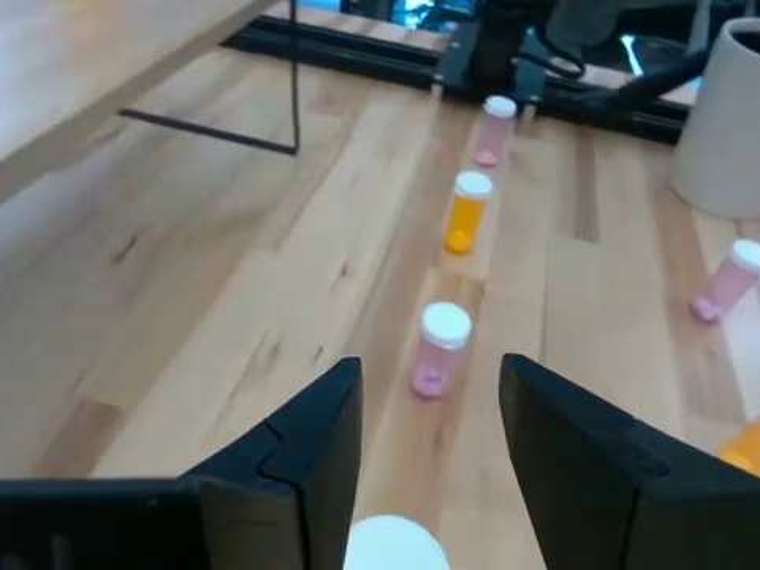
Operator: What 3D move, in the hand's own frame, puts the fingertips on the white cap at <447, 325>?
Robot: Right: 0.023 m; down: 0.054 m; forward: 0.151 m
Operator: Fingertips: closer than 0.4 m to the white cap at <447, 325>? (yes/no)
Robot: Yes
